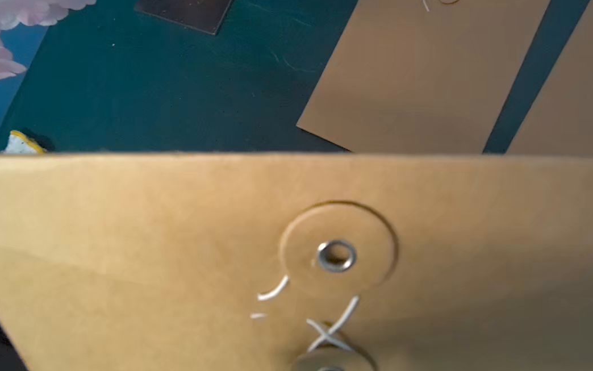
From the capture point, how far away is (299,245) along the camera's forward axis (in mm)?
79

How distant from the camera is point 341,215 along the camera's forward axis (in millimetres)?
74

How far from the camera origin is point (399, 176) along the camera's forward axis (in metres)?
0.07

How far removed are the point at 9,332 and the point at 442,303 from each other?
4.31 inches

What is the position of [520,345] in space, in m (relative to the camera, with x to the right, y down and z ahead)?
(0.053, 0.035, 0.087)

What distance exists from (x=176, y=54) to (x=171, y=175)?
45.7 cm

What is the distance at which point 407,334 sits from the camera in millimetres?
89

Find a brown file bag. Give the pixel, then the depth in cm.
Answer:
[427,58], 36.8 cm

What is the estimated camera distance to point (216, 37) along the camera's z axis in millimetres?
473

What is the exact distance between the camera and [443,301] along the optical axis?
8.4cm

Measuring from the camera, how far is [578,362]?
88 millimetres

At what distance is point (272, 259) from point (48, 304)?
5.8cm

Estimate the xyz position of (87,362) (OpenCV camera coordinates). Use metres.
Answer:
(-0.057, 0.045, 0.105)

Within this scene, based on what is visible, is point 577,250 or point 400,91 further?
point 400,91

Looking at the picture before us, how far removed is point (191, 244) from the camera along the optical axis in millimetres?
83

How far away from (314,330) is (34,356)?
78 millimetres

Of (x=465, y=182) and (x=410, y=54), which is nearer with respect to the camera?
(x=465, y=182)

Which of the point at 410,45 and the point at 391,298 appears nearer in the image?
the point at 391,298
